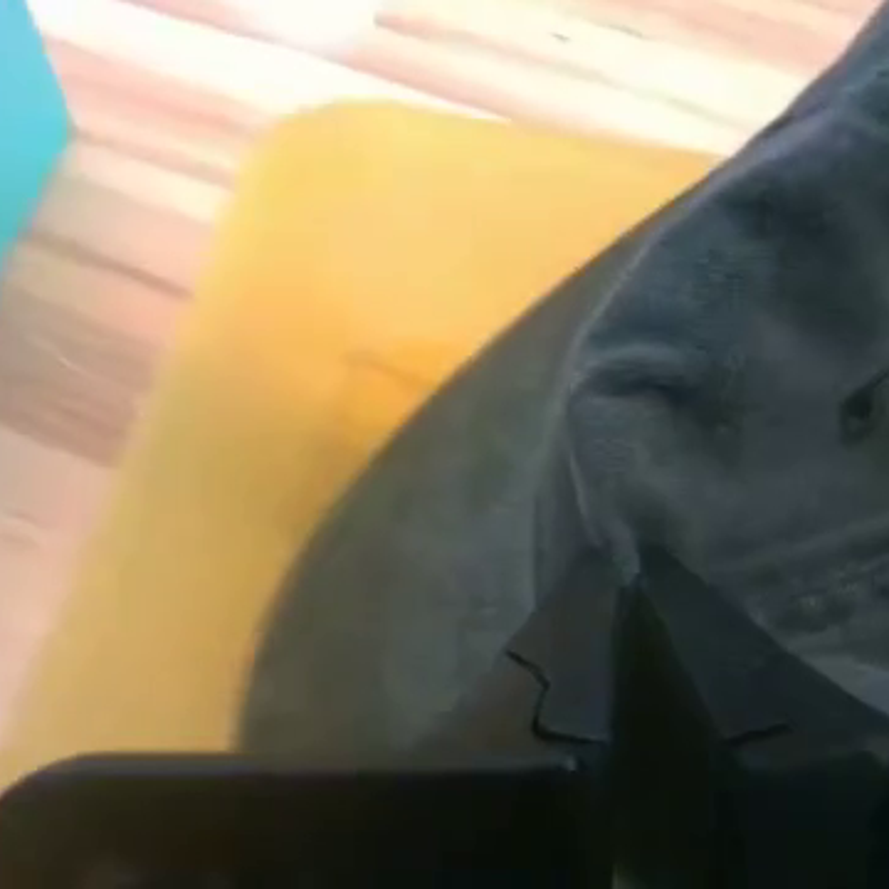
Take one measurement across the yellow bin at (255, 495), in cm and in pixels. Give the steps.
Real size ~ 20.6 cm
Edge pixels: (8, 731), (507, 125)
Size in the image = sqrt((507 - 8)**2 + (731 - 125)**2) = 785 px
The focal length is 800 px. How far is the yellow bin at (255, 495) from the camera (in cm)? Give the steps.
Distance from the camera = focal length * real size / size in the image = 800 * 20.6 / 785 = 21.0 cm
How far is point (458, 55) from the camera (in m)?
0.260
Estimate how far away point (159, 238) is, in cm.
22.4
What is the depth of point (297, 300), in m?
0.218
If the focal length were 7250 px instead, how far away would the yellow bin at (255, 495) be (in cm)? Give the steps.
Distance from the camera = focal length * real size / size in the image = 7250 * 20.6 / 785 = 190.3 cm
